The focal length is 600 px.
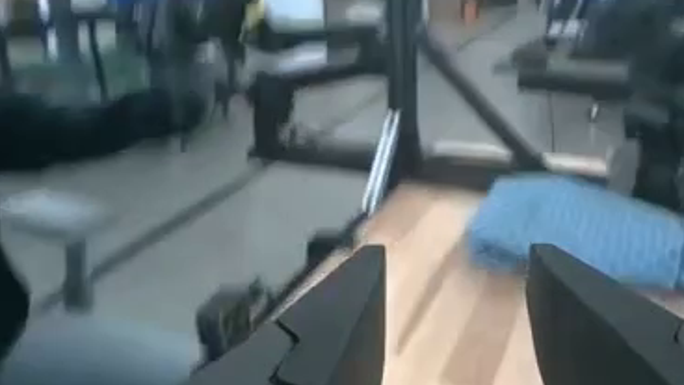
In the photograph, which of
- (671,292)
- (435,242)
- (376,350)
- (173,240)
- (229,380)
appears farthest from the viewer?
(173,240)

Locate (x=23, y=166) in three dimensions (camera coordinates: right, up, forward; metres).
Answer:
(-0.368, 0.031, 0.735)

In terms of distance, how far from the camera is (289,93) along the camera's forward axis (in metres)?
1.00

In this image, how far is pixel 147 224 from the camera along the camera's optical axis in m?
2.74

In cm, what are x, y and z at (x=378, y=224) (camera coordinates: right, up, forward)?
(4.9, -4.1, 80.1)

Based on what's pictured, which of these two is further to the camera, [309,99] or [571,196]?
[309,99]

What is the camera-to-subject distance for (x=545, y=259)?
0.10 m

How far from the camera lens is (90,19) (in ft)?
12.04

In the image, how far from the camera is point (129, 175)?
3284 millimetres

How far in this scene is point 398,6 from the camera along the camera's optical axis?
2.717 ft

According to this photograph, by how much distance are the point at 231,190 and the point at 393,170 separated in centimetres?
220.4

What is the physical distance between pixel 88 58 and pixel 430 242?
3.55 metres

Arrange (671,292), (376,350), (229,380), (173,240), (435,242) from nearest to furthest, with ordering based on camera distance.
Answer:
(229,380), (376,350), (671,292), (435,242), (173,240)

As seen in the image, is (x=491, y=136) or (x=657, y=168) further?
(x=491, y=136)

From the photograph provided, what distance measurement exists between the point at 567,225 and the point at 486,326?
161 mm

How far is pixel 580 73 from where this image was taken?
4.142ft

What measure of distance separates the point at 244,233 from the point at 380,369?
2.55 meters

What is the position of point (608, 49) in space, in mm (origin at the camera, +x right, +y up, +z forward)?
(285, 153, 614)

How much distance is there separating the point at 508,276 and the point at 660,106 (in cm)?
29.2

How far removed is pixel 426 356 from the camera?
1.848 ft

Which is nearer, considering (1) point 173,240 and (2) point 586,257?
(2) point 586,257

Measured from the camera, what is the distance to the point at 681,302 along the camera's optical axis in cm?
59.8

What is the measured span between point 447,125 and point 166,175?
2.56 meters
